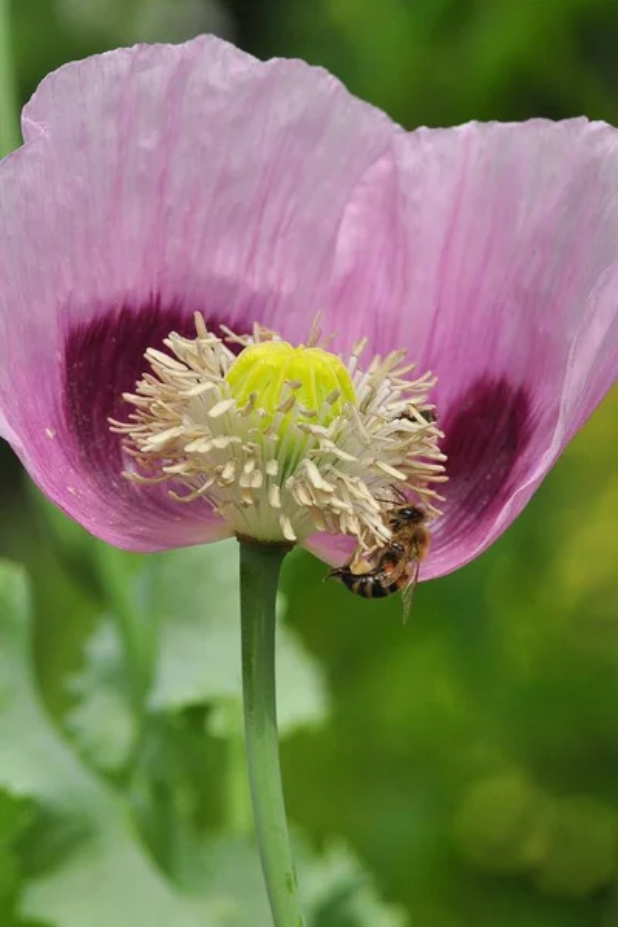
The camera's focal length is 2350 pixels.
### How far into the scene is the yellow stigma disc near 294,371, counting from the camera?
Approximately 28.2 cm

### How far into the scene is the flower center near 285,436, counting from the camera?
Approximately 28.4 cm

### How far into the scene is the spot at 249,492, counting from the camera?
Approximately 27.7 cm

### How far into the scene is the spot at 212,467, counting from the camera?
Approximately 28.2 cm

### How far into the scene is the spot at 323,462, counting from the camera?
Approximately 28.5 cm

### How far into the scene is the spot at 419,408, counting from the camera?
Approximately 29.4 cm

